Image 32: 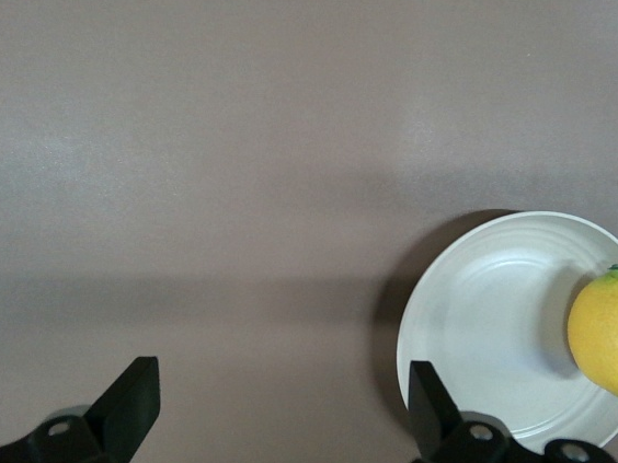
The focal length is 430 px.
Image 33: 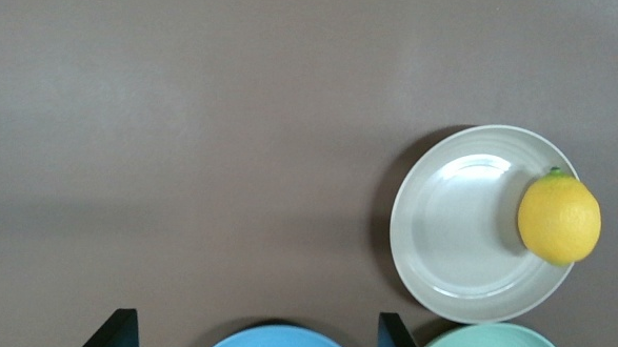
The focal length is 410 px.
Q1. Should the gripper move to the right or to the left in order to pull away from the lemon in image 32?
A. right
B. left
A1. B.

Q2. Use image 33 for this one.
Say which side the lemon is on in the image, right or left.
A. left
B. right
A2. B.

